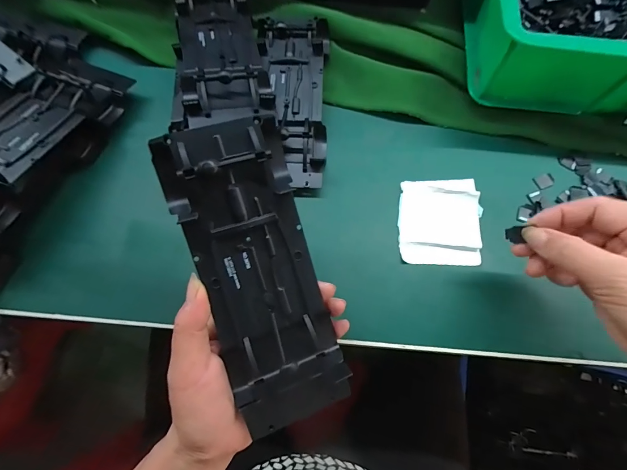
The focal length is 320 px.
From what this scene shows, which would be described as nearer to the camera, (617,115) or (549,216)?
(549,216)

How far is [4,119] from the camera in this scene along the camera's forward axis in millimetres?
277

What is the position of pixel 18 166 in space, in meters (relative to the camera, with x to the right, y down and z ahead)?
(-0.226, -0.053, 0.248)

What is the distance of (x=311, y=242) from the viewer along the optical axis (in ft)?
0.874

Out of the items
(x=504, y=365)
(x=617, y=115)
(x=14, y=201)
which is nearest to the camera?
(x=14, y=201)

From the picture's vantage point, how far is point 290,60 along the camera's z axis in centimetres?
32.5

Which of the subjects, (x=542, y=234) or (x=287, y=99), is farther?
(x=287, y=99)

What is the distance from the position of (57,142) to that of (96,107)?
0.167 feet

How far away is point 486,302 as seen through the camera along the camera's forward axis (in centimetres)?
27.0

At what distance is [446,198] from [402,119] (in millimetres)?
91

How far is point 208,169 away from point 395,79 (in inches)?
10.10

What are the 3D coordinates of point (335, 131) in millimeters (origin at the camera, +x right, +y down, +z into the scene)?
(21, -99, 308)

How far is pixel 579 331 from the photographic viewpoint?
254 millimetres

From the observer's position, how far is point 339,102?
334 millimetres

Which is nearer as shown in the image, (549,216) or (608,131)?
(549,216)

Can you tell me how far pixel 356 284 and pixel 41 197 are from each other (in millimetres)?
275

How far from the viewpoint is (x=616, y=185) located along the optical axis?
0.306 metres

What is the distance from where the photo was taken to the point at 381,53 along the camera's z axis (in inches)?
13.83

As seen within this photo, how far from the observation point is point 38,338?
82.1cm

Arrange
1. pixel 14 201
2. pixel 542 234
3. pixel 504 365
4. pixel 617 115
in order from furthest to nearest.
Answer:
pixel 504 365 → pixel 617 115 → pixel 14 201 → pixel 542 234

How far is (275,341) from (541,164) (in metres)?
0.301

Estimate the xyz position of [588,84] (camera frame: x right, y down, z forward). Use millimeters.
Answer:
(250, -137, 294)

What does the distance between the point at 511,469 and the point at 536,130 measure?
2.023 ft
